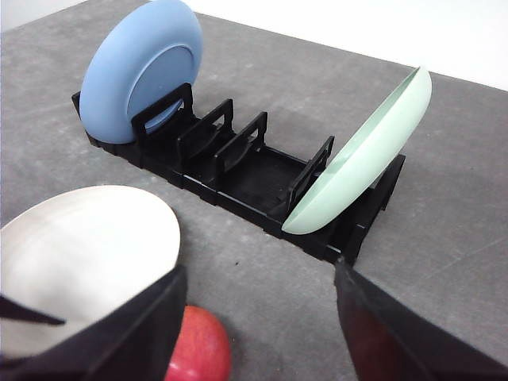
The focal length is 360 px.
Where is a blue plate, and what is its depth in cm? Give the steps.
Location: (148, 55)
Edge pixels: (83, 123), (194, 15)
Size in pixels = √((194 − 83)² + (123 − 15)²) = 155 px
Real size ≈ 17.7 cm
Depth = focal length × real size ÷ size in pixels = 360 × 17.7 ÷ 155 = 41.1 cm
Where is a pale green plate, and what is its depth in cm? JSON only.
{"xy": [376, 143], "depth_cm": 26.0}
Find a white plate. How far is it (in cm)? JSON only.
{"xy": [82, 252], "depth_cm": 38.8}
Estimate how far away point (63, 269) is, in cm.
37.4
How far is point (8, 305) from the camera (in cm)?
29.4
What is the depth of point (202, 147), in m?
0.468
